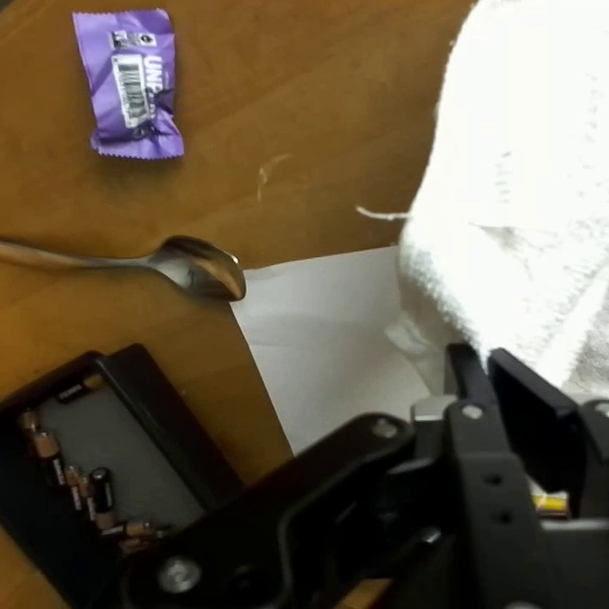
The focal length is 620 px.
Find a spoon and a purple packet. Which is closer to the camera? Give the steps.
Spoon: pixel (201, 269), depth ≈ 34.9 cm
Purple packet: pixel (123, 39), depth ≈ 29.2 cm
Comparison: 29.2 < 34.9
Closer to the camera: purple packet
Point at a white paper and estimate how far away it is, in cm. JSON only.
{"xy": [318, 309], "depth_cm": 36.0}
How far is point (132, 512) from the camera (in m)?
0.472
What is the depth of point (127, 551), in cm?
48.9
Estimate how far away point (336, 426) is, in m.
0.404
